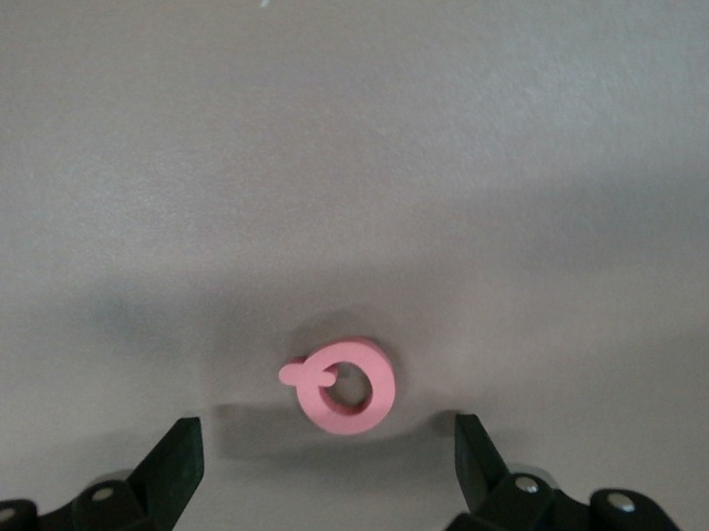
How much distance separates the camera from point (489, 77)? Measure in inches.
That's 5.3 in.
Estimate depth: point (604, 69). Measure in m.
Roughly 0.133 m from the viewpoint.
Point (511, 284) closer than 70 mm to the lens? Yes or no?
No
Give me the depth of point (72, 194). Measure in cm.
Somewhere near 14.8 cm.
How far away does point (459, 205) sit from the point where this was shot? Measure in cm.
14.1 cm or so.
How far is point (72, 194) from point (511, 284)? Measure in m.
They're about 0.154 m apart.
